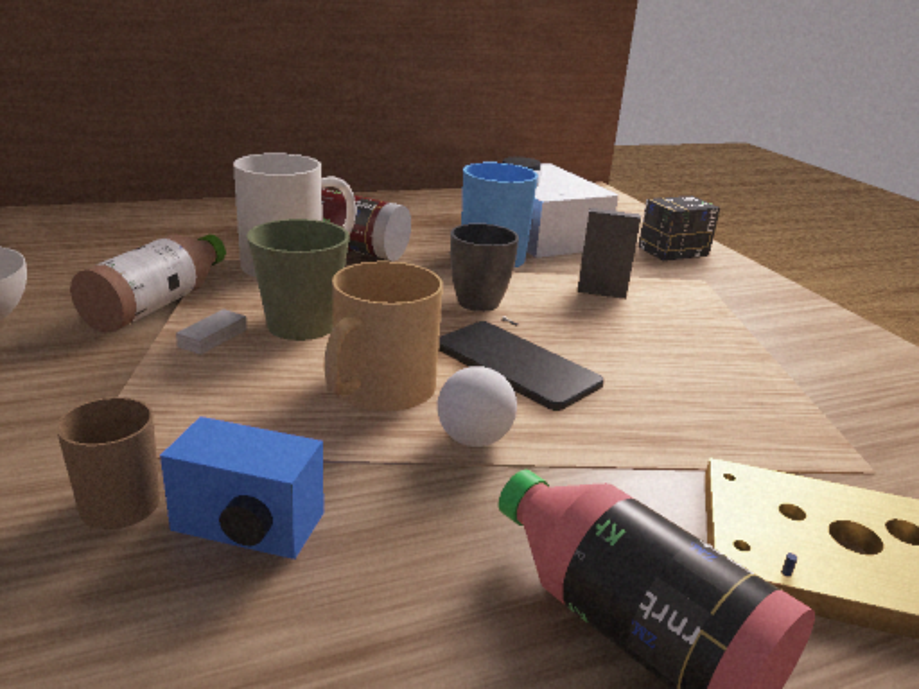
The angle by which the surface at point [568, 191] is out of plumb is 89°.
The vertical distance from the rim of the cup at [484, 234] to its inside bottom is 0.069 metres.
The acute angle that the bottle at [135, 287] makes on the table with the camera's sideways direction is 68°.
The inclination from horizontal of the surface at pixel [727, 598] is 17°.
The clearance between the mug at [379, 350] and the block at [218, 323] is 0.113 metres.
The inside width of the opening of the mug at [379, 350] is 0.079 metres.
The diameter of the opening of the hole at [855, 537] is 0.031 metres.
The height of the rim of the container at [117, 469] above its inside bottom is 0.059 metres.
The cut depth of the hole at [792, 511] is 0.008 metres.
